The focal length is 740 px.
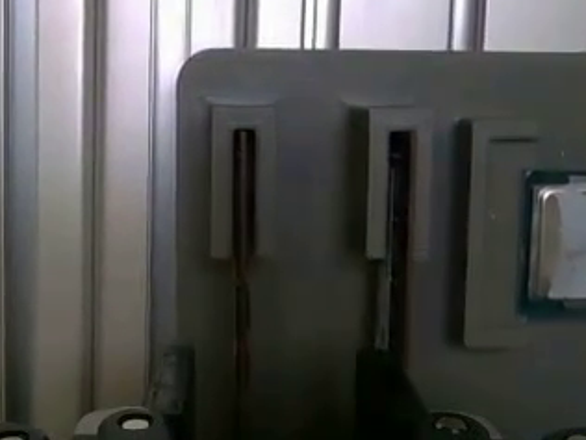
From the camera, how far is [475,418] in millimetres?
121

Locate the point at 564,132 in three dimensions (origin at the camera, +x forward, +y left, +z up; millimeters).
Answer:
(195, -70, 23)

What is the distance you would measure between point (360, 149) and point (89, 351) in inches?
3.60

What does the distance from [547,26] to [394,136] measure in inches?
2.40

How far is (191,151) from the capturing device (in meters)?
0.19

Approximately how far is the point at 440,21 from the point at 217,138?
72 millimetres

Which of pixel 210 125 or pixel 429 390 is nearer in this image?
pixel 210 125

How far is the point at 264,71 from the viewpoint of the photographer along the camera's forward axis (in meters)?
0.18

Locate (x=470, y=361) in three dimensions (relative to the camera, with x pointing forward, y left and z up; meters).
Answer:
(0.204, -0.047, -0.037)

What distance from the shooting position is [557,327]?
0.674 ft

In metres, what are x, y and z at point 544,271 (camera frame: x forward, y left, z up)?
(0.190, -0.062, -0.013)

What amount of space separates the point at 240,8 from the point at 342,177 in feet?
0.17

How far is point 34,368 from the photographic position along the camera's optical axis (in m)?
0.20

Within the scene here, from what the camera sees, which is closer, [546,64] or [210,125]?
[210,125]

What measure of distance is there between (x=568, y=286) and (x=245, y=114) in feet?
0.30

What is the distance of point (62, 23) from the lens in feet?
0.60

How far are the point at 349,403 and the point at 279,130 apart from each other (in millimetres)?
76

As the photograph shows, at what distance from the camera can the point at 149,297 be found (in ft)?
0.65

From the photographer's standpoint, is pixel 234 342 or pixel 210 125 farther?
pixel 234 342

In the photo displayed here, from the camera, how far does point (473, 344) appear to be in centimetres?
19.3

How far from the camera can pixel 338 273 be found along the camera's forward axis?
196 mm
